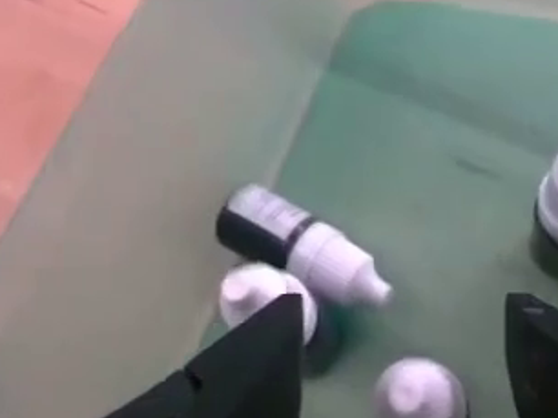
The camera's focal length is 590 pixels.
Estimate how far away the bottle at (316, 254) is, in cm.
15.1
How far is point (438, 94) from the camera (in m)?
0.177
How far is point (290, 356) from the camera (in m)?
0.090
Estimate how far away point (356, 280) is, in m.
0.141
